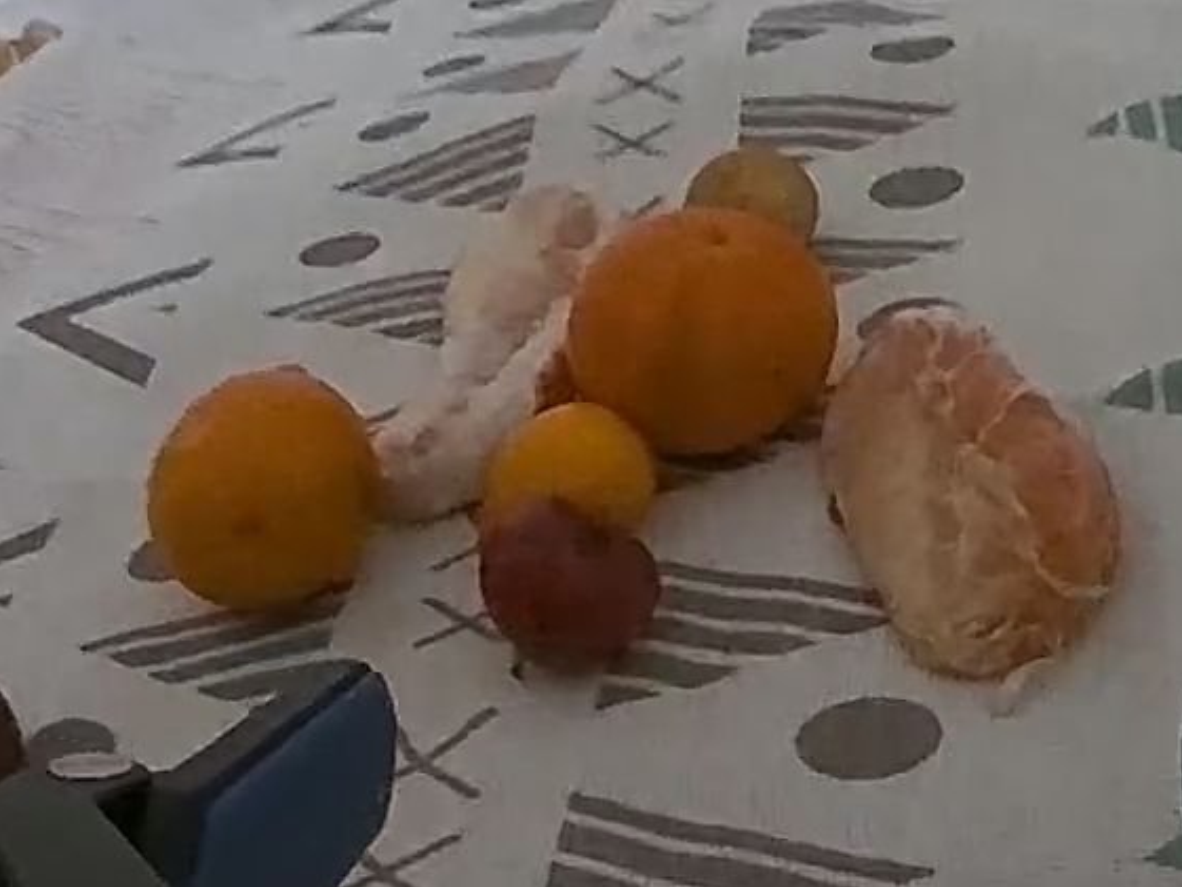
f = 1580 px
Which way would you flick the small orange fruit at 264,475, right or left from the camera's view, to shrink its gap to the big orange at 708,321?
Right
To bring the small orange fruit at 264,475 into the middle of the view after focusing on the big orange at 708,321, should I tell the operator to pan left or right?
Left
